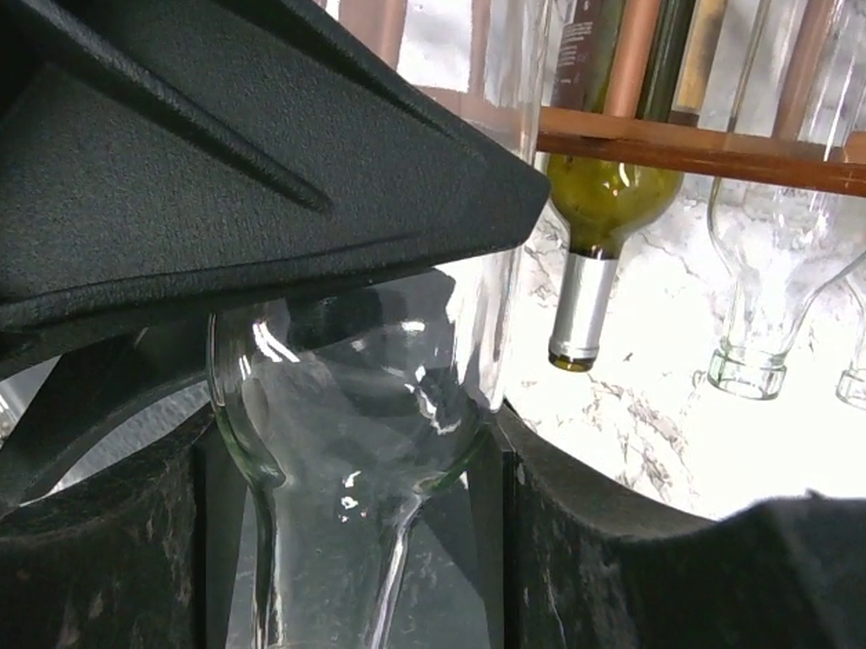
Q1. How much more must the gripper move forward for its fingers to be level with the wine bottle @ (x=611, y=196) in mm?
A1. 168 millimetres from the fingertips.

Q2. Which way to the wine bottle @ (x=611, y=196) from the tool tip, left or right?
A2. From what I can see, right.

